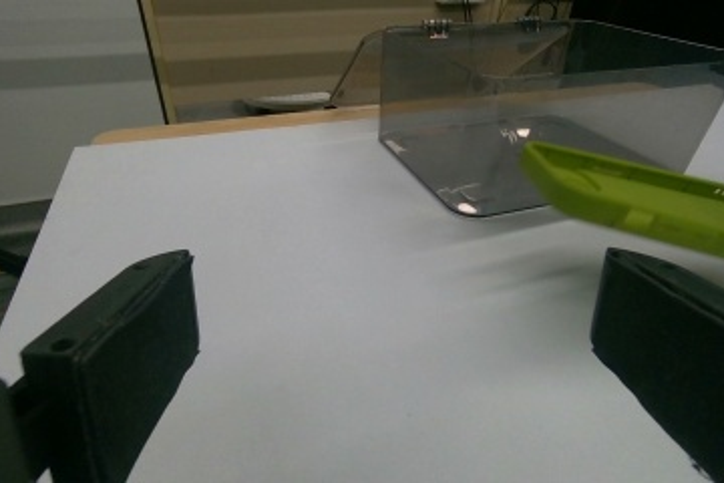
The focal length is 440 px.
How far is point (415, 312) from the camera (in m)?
0.234
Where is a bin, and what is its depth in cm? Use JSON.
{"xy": [562, 111], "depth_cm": 27.8}
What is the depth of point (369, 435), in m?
0.176
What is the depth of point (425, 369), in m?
0.204
